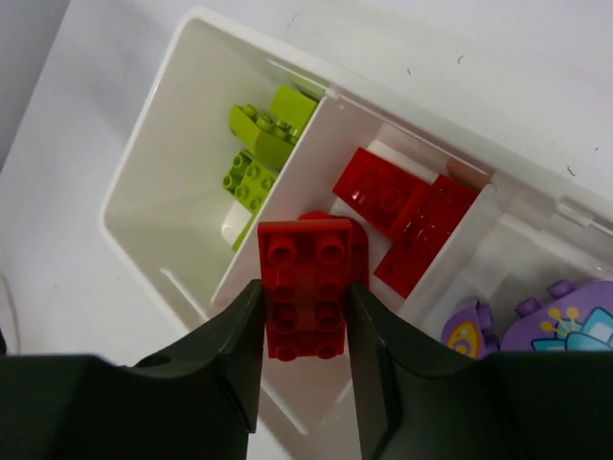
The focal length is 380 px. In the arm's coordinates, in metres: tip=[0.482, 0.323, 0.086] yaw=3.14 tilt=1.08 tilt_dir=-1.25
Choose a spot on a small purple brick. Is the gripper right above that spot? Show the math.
Small purple brick: pixel (562, 287)
Going straight down, the gripper lands at: (382, 288)
Error right in the picture ≈ 0.088 m
Error up in the picture ≈ -0.001 m
Picture right, in the arm's axes = (cos(yaw), sin(yaw)) = (cos(3.14), sin(3.14)) = (-1.000, 0.002)
Picture up, in the arm's axes = (-sin(yaw), cos(yaw)) = (-0.002, -1.000)
Move = error right × picture right + error up × picture up = 0.088 × (-1.000, 0.002) + (-0.001) × (-0.002, -1.000) = (-0.088, 0.001) m
Goal = tip + move = (0.482, 0.323) + (-0.088, 0.001) = (0.394, 0.324) m
Length of the move = √((-0.088)² + 0.001²) = 0.088 m
Lined up (within 0.02 m)? 0.088 ≥ 0.02, so no
